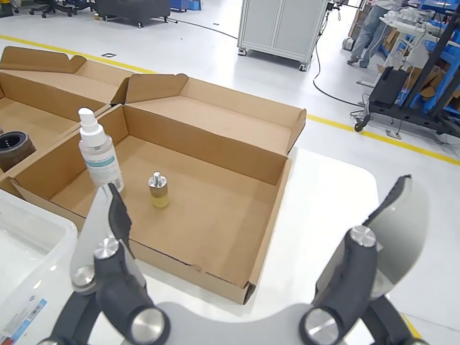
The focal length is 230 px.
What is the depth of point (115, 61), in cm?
212.9
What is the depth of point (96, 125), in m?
0.286
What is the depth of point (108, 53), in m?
2.240
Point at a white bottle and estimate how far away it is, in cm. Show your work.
Pixel: (96, 148)
Edges: (82, 156), (113, 146)
Size in pixels = √((113 − 82)² + (156 − 146)²) = 33 px
Physical size ≈ 4.0 cm
Distance from the camera = focal length × physical size ÷ size in pixels = 230 × 4.0 ÷ 33 = 27.9 cm
